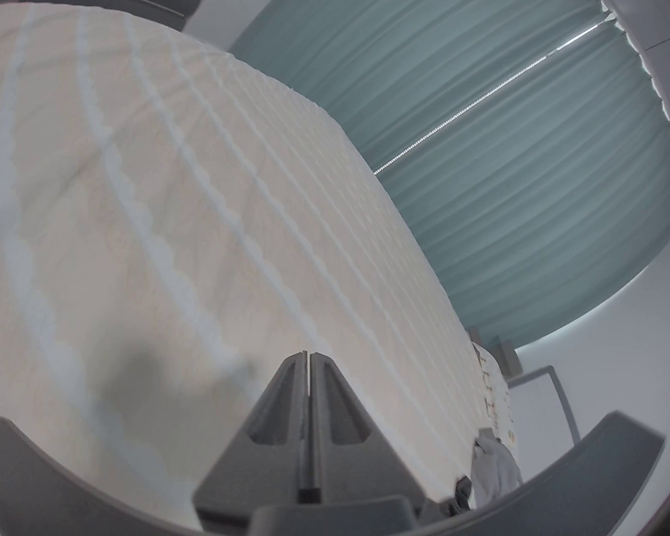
Q1. Does pixel [216, 90] lie farther from the camera than pixel [441, 136]? True or false?
A1. false

Q2. Which of pixel [498, 250] and pixel [304, 118] is at the greater distance from the camera?
A2. pixel [498, 250]

Q3. Which is farther from the spot the photo was taken from, pixel [323, 75] or pixel [282, 235]?
A3. pixel [323, 75]

Q4. Distance of pixel [390, 357] from the lens?
A4. 12.5 inches

Q5. If you measured straight from pixel [304, 118] to pixel [390, 357] with a ruler, what would you get?
A5. 24.4 inches

Q6. Estimate how far pixel [282, 235] lies from pixel [441, 136] in the physical scene.
A6. 52.3 inches

